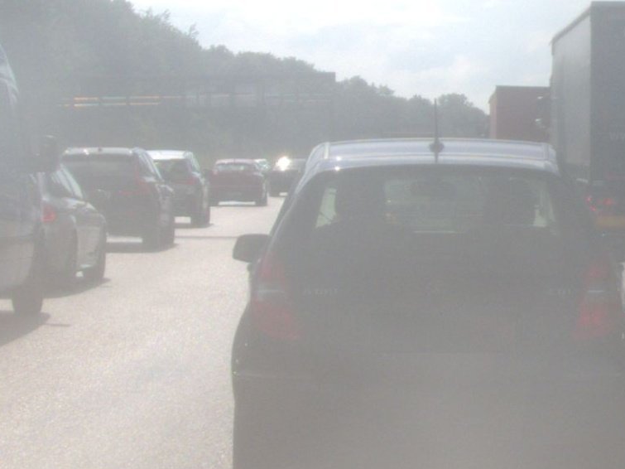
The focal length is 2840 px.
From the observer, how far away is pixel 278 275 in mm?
11810

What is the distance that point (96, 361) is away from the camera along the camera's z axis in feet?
68.0

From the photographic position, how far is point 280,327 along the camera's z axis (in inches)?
462

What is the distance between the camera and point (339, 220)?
11667mm

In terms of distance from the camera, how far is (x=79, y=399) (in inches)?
693
